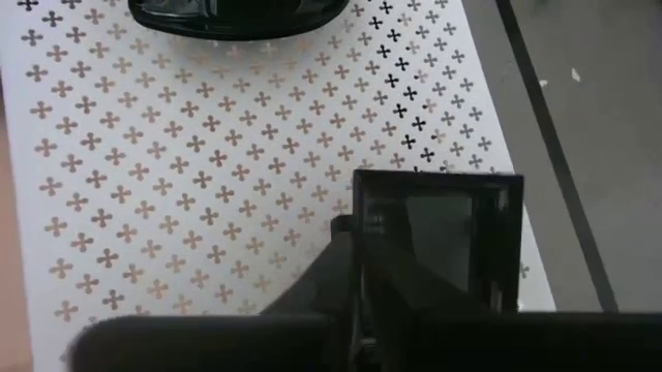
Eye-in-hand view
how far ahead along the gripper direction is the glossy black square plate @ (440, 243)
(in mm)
5 mm
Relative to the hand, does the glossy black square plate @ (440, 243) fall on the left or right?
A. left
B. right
B.
